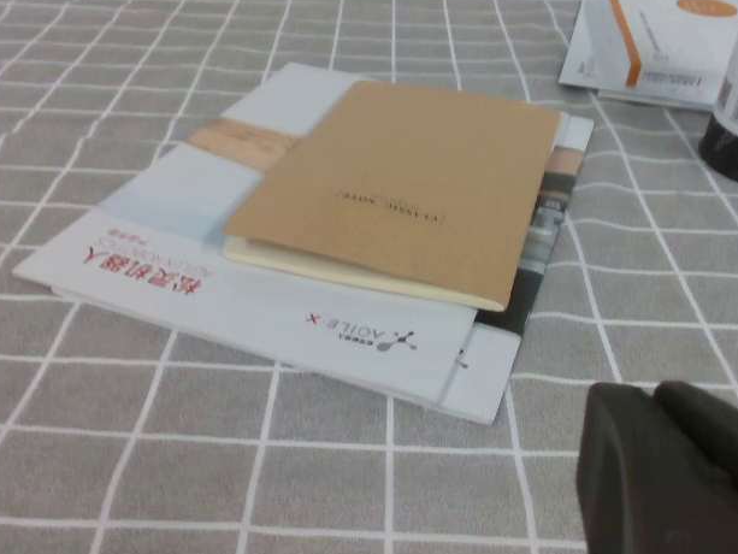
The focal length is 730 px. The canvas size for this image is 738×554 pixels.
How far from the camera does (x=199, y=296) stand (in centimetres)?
33.2

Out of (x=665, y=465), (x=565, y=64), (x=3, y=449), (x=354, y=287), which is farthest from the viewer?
(x=565, y=64)

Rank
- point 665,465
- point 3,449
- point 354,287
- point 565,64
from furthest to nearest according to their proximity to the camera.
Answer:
point 565,64 → point 354,287 → point 3,449 → point 665,465

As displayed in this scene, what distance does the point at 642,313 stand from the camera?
1.111 feet

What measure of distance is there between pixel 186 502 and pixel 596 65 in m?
0.440

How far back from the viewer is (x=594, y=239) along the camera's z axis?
1.260ft

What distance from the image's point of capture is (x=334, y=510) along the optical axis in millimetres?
252

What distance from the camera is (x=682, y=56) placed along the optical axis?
548mm

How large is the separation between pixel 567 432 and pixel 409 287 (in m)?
0.094

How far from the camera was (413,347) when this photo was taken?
309mm

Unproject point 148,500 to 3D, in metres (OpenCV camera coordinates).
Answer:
(-0.076, 0.078, 0.254)

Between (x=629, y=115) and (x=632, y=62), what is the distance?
0.206 feet

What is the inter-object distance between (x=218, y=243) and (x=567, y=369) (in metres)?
0.177

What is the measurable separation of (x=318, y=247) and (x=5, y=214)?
17.8 cm

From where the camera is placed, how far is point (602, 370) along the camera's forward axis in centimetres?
31.0

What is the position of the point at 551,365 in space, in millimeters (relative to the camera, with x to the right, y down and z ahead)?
(78, 38, 311)

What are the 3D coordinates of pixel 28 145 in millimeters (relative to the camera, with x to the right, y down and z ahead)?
(-211, -82, 454)

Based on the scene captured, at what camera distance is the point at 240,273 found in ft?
1.131

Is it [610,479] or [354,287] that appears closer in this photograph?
[610,479]

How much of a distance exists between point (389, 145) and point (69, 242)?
0.602ft

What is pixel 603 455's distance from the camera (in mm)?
102

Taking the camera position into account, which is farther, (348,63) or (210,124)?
(348,63)

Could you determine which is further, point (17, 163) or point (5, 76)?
point (5, 76)
